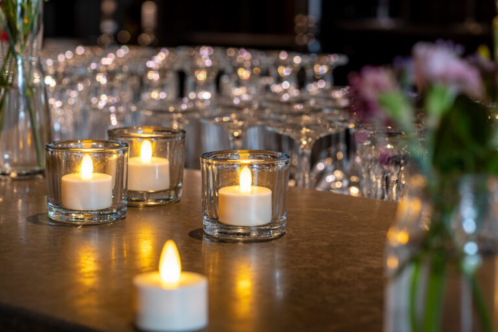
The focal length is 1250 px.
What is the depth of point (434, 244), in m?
0.645
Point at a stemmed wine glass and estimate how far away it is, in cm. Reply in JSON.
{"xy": [303, 137], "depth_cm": 124.3}
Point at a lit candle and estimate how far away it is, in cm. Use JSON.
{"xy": [244, 202], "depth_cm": 88.5}
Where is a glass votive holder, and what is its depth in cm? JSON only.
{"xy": [244, 194], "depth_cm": 89.1}
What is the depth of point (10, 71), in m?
1.175
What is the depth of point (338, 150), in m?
1.580
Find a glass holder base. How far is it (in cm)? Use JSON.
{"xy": [244, 231], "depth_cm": 89.7}
